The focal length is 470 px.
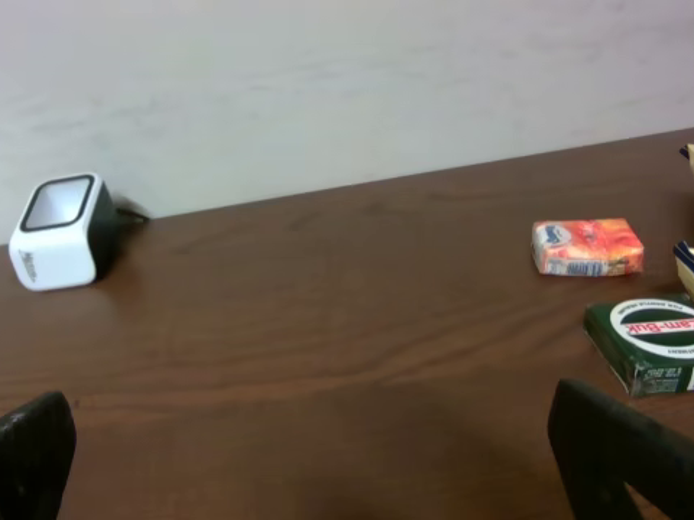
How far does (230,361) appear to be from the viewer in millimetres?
360

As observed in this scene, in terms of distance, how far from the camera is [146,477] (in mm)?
277

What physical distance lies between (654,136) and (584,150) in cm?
9.9

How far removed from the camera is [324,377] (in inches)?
13.23

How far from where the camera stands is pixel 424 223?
0.518 metres

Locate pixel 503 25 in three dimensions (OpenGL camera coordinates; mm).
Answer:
(181, 274, -562)

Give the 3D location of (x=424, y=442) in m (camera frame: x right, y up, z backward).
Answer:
(0.045, -0.109, -0.284)

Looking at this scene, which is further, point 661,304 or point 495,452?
point 661,304

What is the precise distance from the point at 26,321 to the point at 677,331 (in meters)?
0.540

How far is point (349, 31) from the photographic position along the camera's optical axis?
533 millimetres

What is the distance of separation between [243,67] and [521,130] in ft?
1.194

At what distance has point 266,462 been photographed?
0.280 metres

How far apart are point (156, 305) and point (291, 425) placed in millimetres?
208

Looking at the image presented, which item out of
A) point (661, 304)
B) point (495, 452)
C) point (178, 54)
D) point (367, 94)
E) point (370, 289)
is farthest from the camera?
point (367, 94)

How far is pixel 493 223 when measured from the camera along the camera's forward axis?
1.645ft

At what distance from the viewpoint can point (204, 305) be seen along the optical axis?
0.428 meters

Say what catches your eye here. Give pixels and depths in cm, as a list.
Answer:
- green box (671, 344): 30.7 cm

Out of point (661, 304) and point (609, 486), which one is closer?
point (609, 486)
